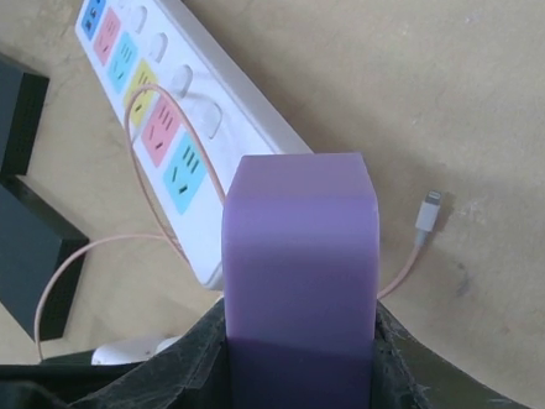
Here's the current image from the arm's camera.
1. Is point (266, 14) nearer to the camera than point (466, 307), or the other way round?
Point (466, 307).
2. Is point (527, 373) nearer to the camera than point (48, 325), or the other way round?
Point (527, 373).
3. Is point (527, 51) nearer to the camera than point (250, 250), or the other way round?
Point (250, 250).
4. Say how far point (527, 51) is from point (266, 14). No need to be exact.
~0.17 meters.
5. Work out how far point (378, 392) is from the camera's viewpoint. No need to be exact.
~0.10 meters.
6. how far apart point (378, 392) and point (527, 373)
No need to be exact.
~0.18 meters.
